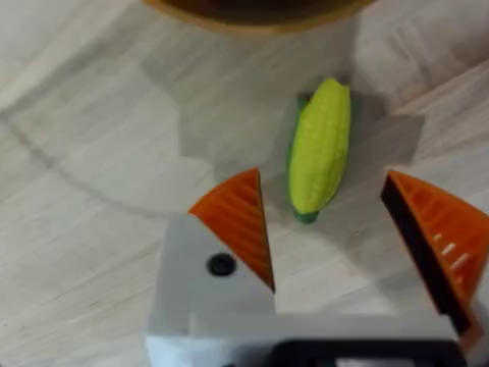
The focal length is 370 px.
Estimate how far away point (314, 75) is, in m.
0.216
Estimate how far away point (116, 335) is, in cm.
31.8
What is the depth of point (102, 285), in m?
0.292
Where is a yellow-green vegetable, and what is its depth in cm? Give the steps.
Position in the image: (321, 139)
Endpoints: (302, 221), (336, 80)
Apparent span = sqrt((336 - 302)**2 + (221 - 80)**2) = 145 px
Actual span ~ 8.9 cm
Depth = focal length * actual span / apparent span = 370 * 8.9 / 145 = 22.7 cm
